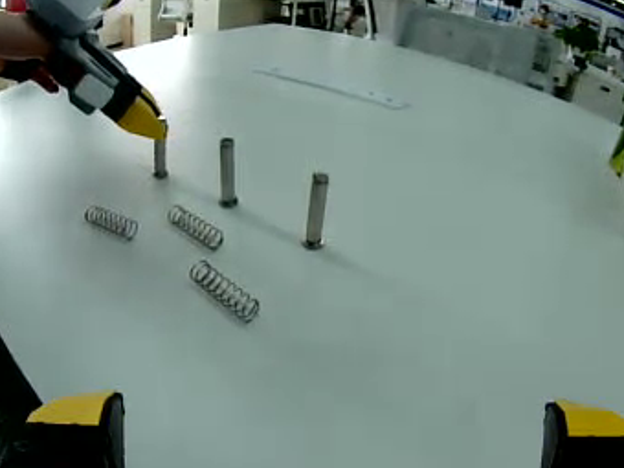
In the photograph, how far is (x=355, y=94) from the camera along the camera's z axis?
0.61m

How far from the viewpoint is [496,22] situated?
0.93 m

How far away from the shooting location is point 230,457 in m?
0.16

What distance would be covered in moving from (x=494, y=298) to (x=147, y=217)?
28.1 cm

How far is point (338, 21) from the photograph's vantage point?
3.86 m

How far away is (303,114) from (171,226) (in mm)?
285

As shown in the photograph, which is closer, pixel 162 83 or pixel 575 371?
pixel 575 371

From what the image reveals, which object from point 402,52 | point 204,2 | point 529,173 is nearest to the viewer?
point 529,173

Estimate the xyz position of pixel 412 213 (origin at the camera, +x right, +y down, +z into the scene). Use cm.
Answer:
(9.0, -1.8, 34.3)

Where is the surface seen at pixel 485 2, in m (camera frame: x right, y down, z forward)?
(2.566, -3.423, 4.622)

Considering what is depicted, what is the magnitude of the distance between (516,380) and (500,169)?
1.026 feet

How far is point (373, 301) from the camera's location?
0.834ft

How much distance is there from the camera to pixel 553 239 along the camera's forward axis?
0.33m

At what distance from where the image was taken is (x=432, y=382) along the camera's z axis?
8.06 inches

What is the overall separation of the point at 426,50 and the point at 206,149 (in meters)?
0.96

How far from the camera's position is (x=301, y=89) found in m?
0.61

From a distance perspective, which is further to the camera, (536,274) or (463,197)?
(463,197)

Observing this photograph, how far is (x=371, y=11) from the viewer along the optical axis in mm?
1970

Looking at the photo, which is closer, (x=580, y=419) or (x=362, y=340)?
(x=580, y=419)

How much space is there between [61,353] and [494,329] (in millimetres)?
278

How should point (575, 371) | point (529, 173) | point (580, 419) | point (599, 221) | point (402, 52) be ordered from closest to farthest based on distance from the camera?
point (580, 419), point (575, 371), point (599, 221), point (529, 173), point (402, 52)

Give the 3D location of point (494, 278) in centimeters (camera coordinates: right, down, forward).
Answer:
(14.3, 3.6, 28.1)

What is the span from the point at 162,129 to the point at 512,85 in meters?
0.95
